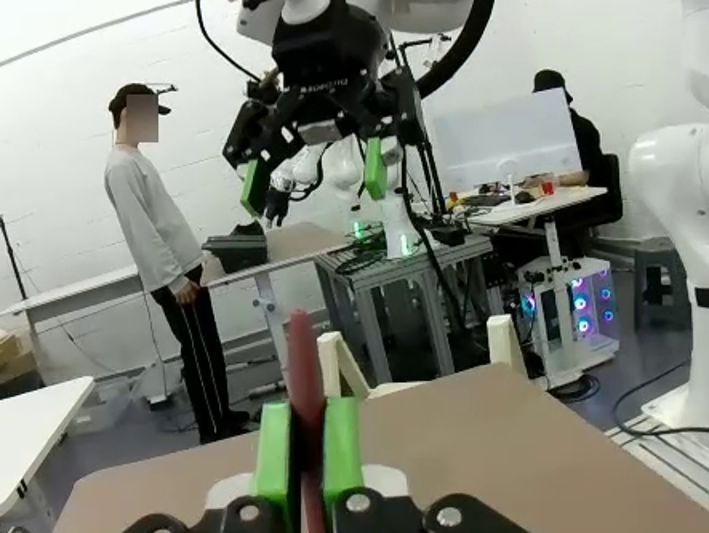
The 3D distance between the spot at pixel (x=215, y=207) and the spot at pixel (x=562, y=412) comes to 368.3 centimeters.
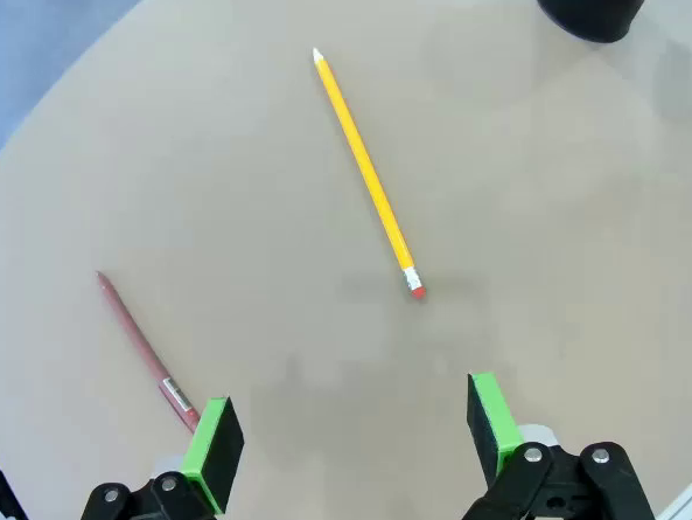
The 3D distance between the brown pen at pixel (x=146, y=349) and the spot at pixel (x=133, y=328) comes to 1.9 centimeters.
